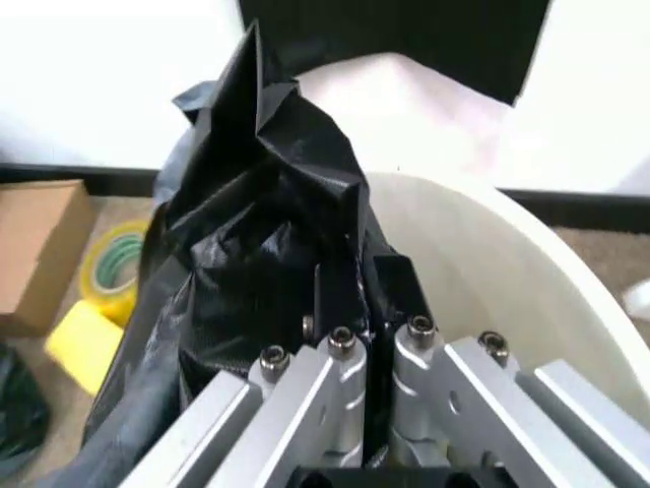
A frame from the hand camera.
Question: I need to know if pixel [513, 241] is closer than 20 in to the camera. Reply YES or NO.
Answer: YES

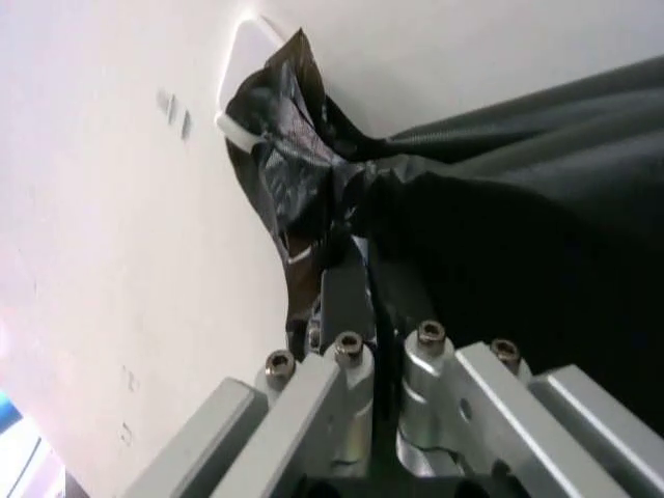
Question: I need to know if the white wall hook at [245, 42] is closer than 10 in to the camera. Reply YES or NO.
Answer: YES

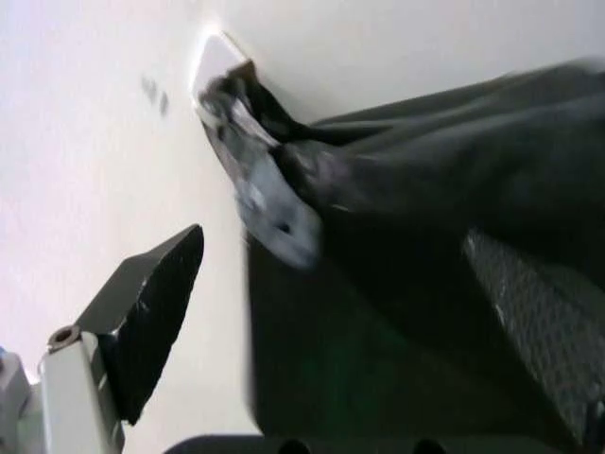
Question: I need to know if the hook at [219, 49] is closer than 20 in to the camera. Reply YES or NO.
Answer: YES

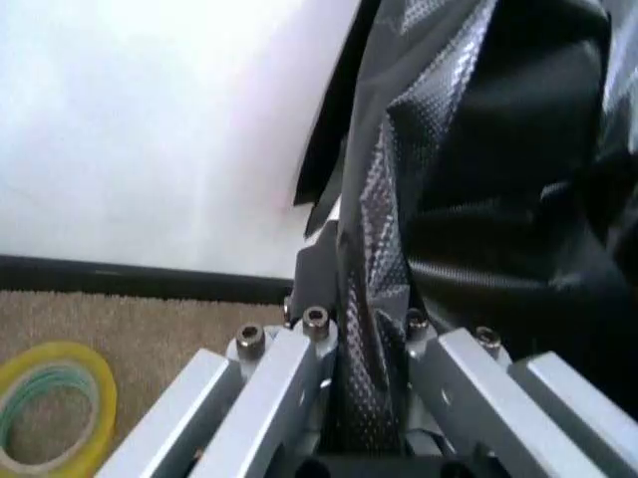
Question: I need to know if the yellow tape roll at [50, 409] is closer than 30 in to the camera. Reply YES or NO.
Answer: YES

